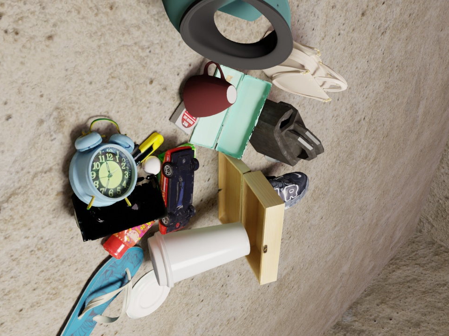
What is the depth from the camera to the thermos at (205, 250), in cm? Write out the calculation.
Opposite edges: (151, 262), (248, 237)
Physical size across the view ≈ 23.4 cm
Size in pixels = √((248 - 151)² + (262 - 237)²) = 100 px
Focal length ≈ 430 px
Depth = focal length · physical size / size in pixels = 430 · 23.4 / 100 = 100.6 cm
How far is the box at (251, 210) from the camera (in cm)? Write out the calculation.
Opposite edges: (260, 171), (260, 284)
Physical size across the view ≈ 27.2 cm
Size in pixels = 284 - 171 = 113 px
Depth = focal length · physical size / size in pixels = 430 · 27.2 / 113 = 103.5 cm
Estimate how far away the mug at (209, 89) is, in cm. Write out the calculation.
Opposite edges: (186, 110), (228, 81)
Physical size across the view ≈ 10.3 cm
Size in pixels = √((228 - 186)² + (110 - 81)²) = 51 px
Depth = focal length · physical size / size in pixels = 430 · 10.3 / 51 = 86.8 cm
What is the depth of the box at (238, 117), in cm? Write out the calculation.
Opposite edges: (248, 75), (215, 150)
Physical size across the view ≈ 18.4 cm
Size in pixels = √((248 - 215)² + (150 - 75)²) = 82 px
Depth = focal length · physical size / size in pixels = 430 · 18.4 / 82 = 96.5 cm
